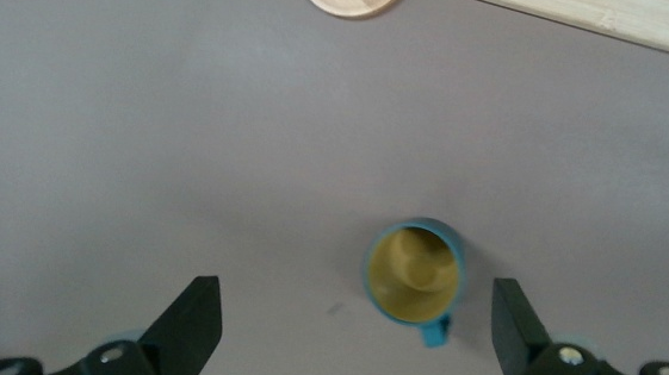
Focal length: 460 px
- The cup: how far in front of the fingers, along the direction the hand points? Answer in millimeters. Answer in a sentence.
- Depth-wise, along the approach, the cup lies in front of the fingers by 276 mm.
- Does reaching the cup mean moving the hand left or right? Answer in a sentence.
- The cup is positioned to the gripper's right.
